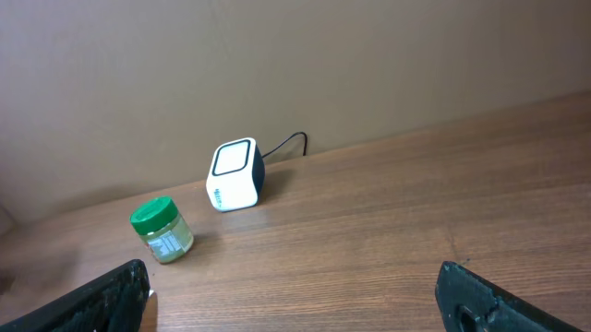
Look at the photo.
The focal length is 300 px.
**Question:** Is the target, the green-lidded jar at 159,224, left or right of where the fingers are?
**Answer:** Left.

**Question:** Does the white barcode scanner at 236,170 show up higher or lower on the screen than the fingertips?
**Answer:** Higher.

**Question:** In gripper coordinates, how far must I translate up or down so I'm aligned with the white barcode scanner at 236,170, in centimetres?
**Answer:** Down by 15.4 cm.

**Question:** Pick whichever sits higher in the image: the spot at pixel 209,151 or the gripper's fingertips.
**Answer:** The spot at pixel 209,151.

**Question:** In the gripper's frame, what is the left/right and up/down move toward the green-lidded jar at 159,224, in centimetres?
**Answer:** Left by 19.3 cm / down by 18.4 cm.

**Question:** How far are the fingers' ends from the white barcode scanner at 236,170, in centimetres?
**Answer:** 44.0 cm.

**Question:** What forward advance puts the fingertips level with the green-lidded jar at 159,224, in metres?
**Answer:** 0.281 m.

